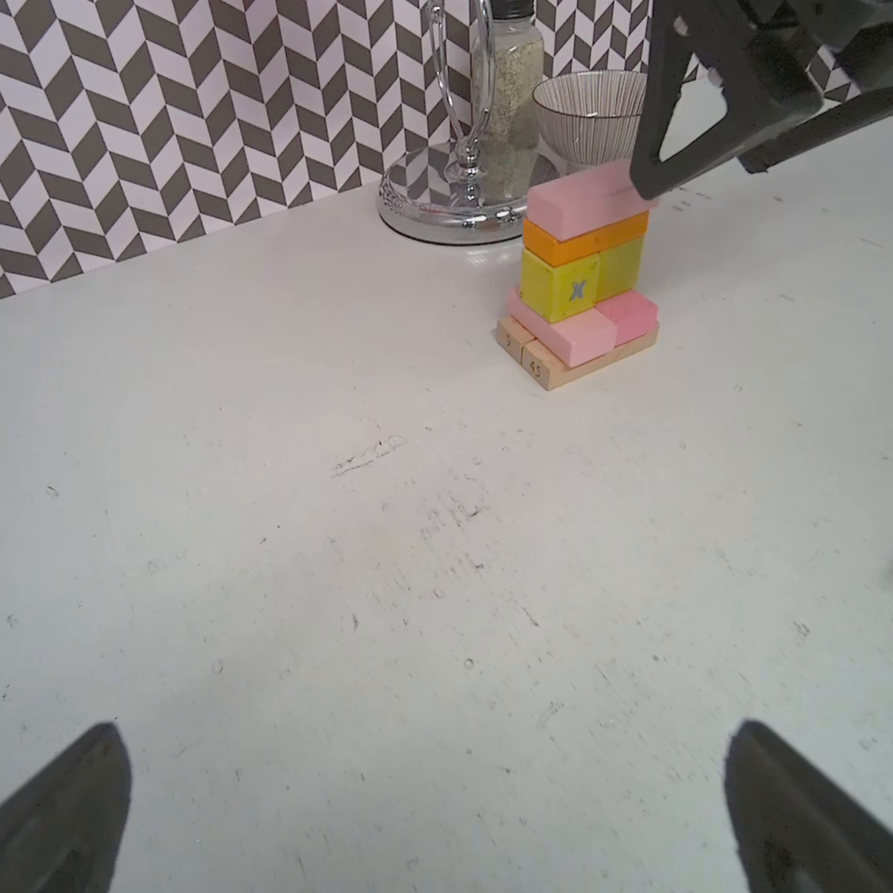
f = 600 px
The correct sideways move for the gripper to avoid the small tan wood block located at (x=525, y=349) is to the left.
In image terms, to be aligned with the gripper, the block tower must travel to the left.
